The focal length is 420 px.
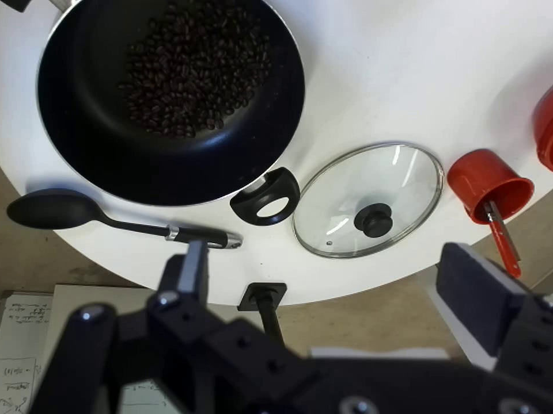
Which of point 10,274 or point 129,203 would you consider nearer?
point 129,203

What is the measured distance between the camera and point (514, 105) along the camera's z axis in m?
0.626

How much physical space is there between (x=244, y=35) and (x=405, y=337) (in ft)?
9.019

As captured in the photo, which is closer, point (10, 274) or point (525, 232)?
point (10, 274)

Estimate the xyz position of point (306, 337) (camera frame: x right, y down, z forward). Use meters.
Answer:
(0.175, 0.772, 2.521)

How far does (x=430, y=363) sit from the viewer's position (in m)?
0.099

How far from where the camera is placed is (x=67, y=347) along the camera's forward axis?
0.091m

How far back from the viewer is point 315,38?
486 mm

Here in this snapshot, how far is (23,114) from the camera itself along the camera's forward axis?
46.5cm

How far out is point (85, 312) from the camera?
0.332 ft

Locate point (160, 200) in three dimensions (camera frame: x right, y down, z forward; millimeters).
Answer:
(-135, -8, 481)

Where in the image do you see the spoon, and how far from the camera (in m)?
(75, 209), 0.554 m

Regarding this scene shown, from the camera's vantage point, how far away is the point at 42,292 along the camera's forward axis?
1.873 meters

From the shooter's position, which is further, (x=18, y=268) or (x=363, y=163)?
(x=18, y=268)

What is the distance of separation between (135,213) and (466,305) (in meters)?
0.540

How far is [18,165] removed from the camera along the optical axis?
1.676ft

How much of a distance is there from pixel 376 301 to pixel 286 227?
184.6cm

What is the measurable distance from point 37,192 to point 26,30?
205 millimetres
